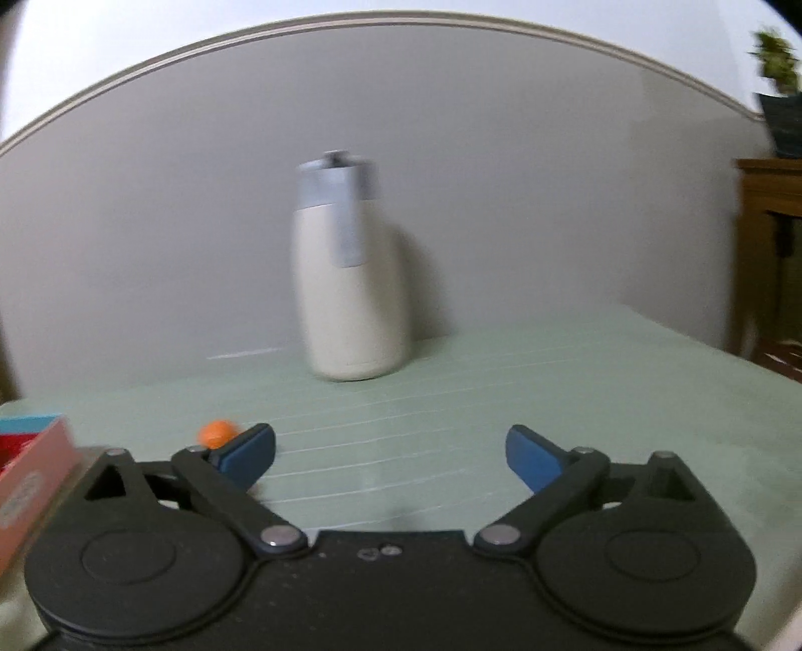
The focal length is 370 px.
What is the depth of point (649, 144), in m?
0.56
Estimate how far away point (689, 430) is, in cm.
25.0
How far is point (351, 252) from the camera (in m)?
0.37
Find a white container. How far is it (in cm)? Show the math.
Position in the image: (349, 288)
Edges: (294, 274), (397, 257)
Apparent size = √((397 - 294)² + (274 - 257)²) = 104 px
Real size ≈ 12.8 cm
Depth = focal length × real size / apparent size = 370 × 12.8 / 104 = 45.5 cm
